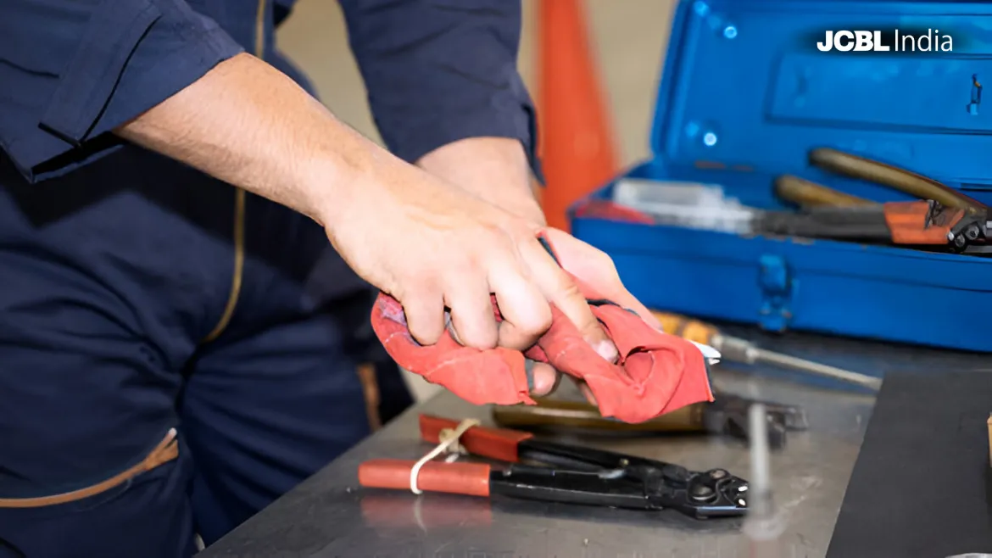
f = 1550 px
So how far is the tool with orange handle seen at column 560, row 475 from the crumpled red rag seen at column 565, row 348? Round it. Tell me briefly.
It's about 9 cm.
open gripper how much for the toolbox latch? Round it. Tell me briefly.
2 cm, roughly.
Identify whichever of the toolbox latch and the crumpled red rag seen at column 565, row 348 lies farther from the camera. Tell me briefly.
The toolbox latch is further.
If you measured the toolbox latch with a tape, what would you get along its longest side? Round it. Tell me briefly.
Best guess, 5 cm.
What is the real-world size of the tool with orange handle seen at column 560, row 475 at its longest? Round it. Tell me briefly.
I'd guess 23 cm.
